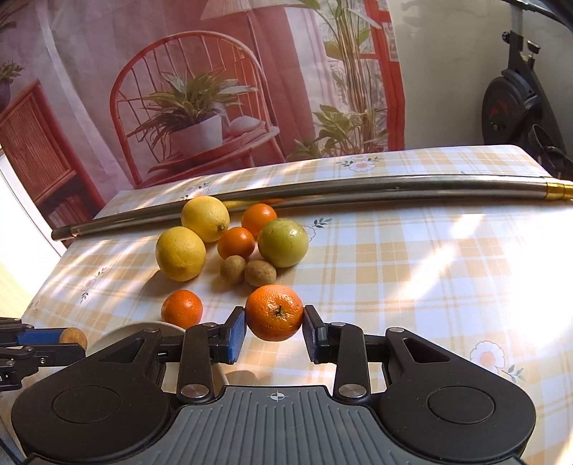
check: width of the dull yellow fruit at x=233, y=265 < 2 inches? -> yes
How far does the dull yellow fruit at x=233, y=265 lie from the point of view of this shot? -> 9.8 inches
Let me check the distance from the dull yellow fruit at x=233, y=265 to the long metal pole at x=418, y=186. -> 8.6 inches
